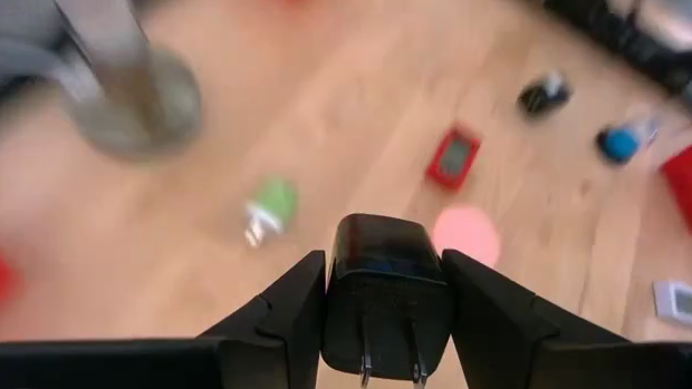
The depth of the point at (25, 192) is 25 cm.
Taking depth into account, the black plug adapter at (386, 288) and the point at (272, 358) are 4 cm apart.
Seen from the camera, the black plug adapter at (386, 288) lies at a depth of 9 cm.
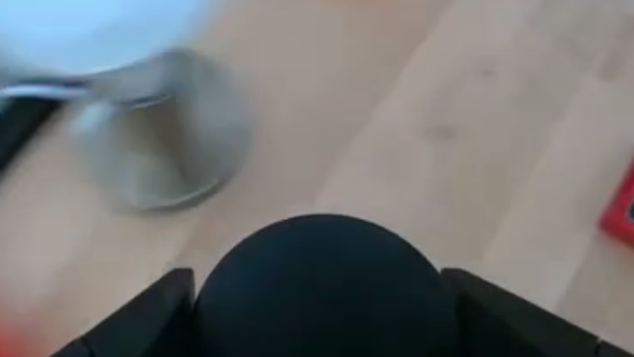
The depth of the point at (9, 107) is 31 cm.
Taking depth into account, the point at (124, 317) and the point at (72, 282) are 24 cm apart.
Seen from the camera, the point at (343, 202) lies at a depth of 32 cm.
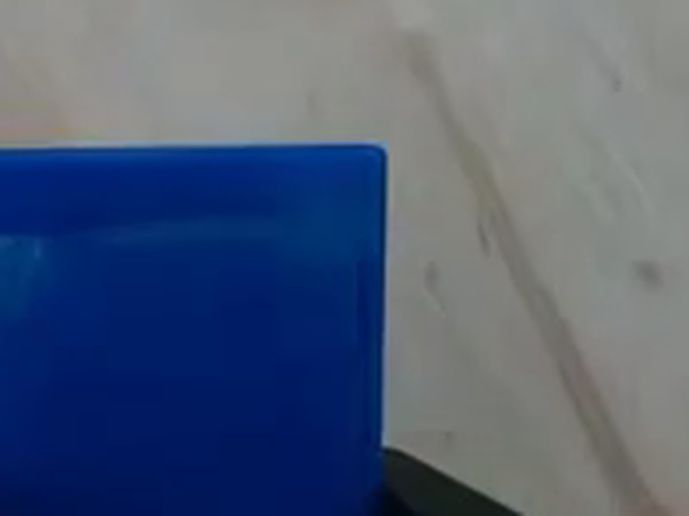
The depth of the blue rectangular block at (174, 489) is 9 cm.
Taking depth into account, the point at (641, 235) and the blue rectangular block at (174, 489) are 8 cm apart.
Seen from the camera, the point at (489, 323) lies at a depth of 15 cm.
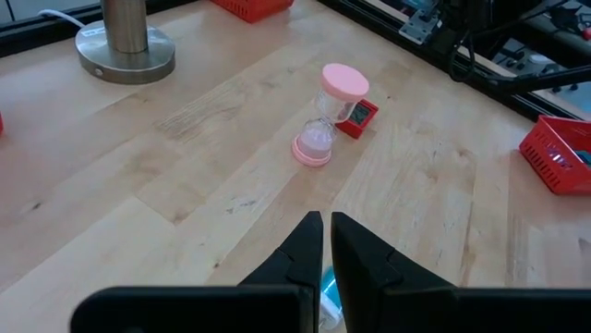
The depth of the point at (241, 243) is 24 cm.
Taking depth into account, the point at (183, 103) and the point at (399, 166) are 26 cm apart.
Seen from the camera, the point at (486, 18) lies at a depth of 51 cm.
